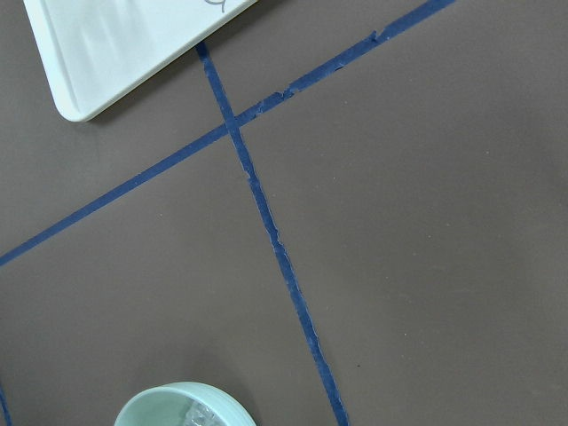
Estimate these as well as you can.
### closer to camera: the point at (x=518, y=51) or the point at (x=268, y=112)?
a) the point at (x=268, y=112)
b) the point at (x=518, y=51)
b)

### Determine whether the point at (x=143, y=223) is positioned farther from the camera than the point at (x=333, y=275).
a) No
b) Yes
b)

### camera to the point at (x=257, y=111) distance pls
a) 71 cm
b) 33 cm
b)

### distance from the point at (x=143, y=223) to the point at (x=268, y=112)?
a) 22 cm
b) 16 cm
b)

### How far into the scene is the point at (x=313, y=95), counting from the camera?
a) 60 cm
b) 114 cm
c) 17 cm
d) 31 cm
d)

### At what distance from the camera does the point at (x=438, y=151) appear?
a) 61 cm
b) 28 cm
b)

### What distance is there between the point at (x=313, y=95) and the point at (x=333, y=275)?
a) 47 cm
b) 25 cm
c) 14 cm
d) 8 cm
c)

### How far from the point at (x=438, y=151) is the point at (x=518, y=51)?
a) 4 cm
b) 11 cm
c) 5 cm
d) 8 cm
d)

